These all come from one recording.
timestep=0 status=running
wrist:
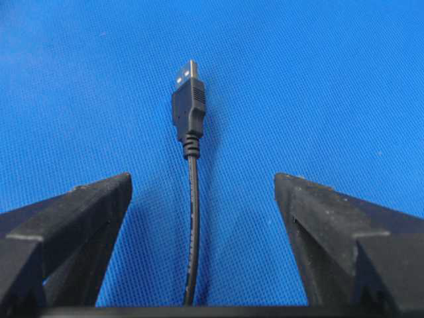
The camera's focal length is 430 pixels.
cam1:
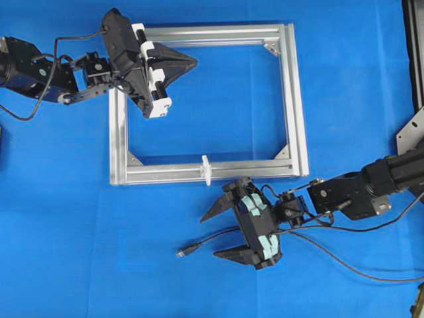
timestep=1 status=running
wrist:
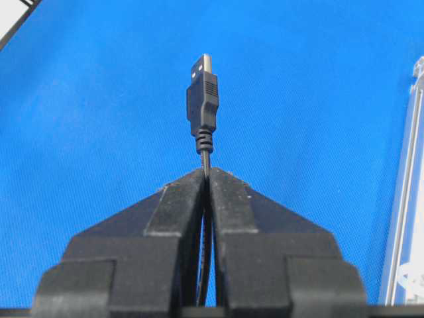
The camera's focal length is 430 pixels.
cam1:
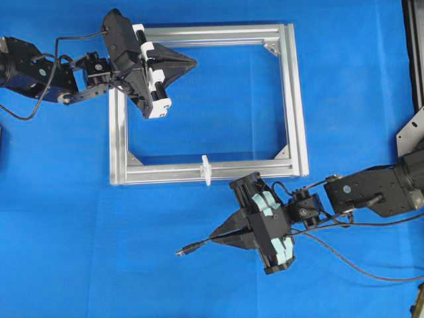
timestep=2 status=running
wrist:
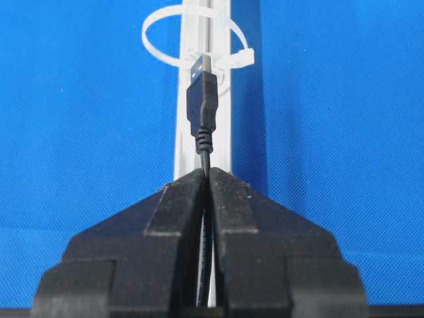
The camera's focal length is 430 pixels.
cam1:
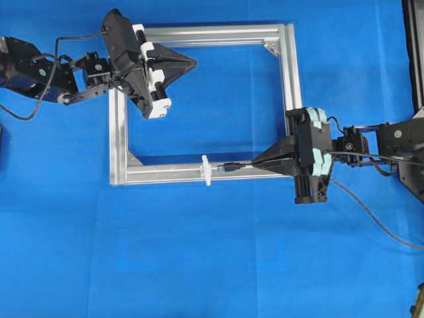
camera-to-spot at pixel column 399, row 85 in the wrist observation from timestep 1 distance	0.299 m
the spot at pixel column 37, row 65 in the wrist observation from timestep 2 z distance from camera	0.274 m
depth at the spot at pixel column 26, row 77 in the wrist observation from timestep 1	0.273 m
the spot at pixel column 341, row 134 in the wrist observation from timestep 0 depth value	0.201 m
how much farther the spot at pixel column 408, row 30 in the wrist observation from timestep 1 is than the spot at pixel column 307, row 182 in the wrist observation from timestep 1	0.068 m
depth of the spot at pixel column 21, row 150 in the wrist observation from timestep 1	0.250 m
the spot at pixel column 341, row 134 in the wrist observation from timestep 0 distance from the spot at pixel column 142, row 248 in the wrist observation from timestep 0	0.104 m
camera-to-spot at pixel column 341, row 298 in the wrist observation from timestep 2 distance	0.077 m
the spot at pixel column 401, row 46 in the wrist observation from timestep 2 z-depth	0.287 m
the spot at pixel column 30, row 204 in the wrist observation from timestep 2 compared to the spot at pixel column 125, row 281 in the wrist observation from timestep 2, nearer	the spot at pixel column 125, row 281 in the wrist observation from timestep 2
